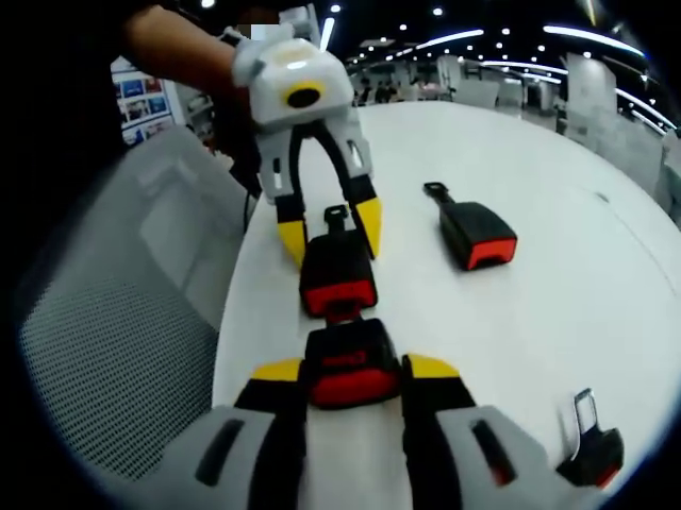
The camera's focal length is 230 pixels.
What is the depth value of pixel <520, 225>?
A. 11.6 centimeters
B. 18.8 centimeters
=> B. 18.8 centimeters
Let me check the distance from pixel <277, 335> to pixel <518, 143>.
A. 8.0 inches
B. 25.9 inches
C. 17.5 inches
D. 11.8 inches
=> B. 25.9 inches
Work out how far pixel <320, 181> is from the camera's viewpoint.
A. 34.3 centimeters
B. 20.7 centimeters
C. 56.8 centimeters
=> A. 34.3 centimeters
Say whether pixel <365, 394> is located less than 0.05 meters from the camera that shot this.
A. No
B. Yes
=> A. No
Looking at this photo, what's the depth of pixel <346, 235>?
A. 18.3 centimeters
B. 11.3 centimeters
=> A. 18.3 centimeters
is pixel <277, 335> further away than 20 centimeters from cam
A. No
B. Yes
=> A. No
